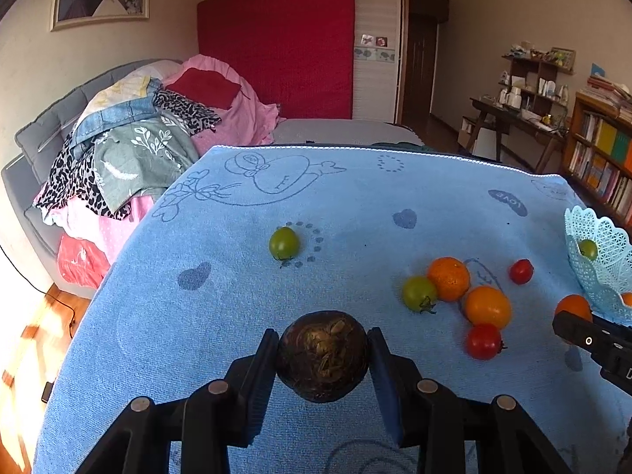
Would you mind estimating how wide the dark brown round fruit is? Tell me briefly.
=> 1.5 in wide.
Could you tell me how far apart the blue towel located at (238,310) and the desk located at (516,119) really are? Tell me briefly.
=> Somewhere around 86.2 in.
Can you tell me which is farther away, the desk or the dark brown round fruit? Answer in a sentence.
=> The desk is further.
